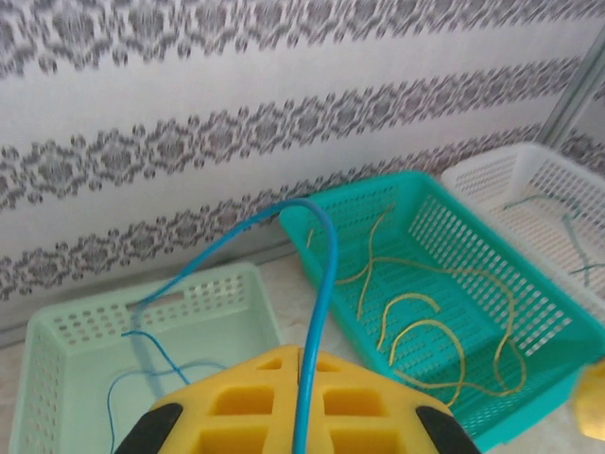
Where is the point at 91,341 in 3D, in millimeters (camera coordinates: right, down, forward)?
(-250, 136, 450)

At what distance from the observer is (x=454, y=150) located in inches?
26.95

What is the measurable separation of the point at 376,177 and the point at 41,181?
1.440 ft

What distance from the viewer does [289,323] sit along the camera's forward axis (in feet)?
1.659

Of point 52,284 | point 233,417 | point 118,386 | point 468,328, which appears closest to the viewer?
point 233,417

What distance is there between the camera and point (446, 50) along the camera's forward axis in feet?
1.693

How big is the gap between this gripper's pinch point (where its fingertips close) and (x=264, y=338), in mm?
386

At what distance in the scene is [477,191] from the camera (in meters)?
0.683

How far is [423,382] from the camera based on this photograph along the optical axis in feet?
1.493

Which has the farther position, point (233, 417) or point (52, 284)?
point (52, 284)

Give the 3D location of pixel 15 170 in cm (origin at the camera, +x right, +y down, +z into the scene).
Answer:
(-28.1, -5.9, 36.8)

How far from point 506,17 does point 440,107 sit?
144mm

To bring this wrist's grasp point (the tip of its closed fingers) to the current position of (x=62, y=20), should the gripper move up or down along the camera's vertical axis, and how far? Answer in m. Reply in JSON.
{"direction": "up", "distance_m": 0.209}

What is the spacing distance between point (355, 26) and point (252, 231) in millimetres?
313

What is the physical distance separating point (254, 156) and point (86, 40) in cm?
22.3

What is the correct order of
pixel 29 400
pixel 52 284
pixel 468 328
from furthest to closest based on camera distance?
pixel 468 328
pixel 52 284
pixel 29 400

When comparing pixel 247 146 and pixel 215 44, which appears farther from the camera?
pixel 247 146

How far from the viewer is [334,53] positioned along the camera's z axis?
0.441 meters

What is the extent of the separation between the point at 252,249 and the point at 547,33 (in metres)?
0.582

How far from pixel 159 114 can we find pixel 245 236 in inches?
9.36

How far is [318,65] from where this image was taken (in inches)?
17.43

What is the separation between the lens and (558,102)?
73.1cm

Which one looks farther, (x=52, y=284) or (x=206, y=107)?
(x=52, y=284)

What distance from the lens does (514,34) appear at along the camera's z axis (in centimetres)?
55.4

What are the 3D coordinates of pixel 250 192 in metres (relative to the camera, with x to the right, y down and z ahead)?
(-0.064, -0.053, 0.529)

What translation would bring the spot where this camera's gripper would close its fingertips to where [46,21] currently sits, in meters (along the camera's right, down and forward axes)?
(-0.206, -0.206, 0.209)

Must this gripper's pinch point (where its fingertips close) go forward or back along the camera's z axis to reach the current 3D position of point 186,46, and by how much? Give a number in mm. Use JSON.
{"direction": "forward", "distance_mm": 270}
